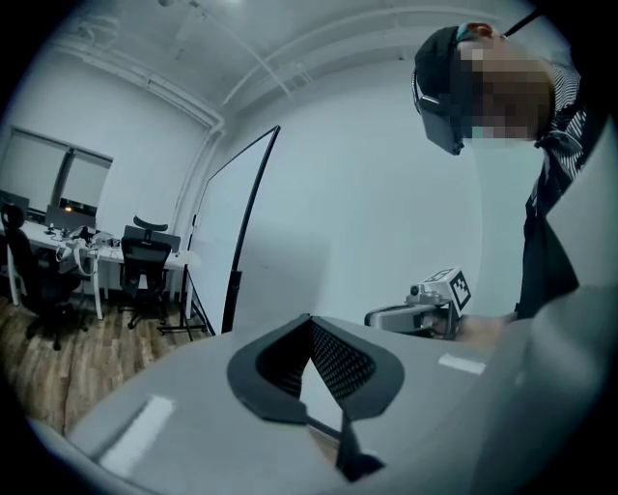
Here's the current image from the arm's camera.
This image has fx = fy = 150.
Q: Would you say point (x=412, y=233) or point (x=361, y=225) is farther from the camera?
A: Point (x=361, y=225)
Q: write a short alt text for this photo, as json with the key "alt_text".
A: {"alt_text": "fisheye view past dark gripper jaws into a white-walled office, with a person wearing a headset on the right and desks on the left"}
Q: Please report the distance between the lens and the whiteboard at pixel (x=228, y=237).
A: 53.4 centimetres
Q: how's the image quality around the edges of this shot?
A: the corners fade to black and the view is bent by a fisheye-style lens.
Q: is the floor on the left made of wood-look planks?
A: yes, it is
Q: The whiteboard at pixel (x=228, y=237) from point (x=287, y=192), distance?
A: 74.1 centimetres
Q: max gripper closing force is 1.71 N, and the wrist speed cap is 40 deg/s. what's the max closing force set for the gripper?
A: 1.71 N
Q: Less than 50 centimetres from the camera: is that where point (x=316, y=164) is? Yes or no?
A: No
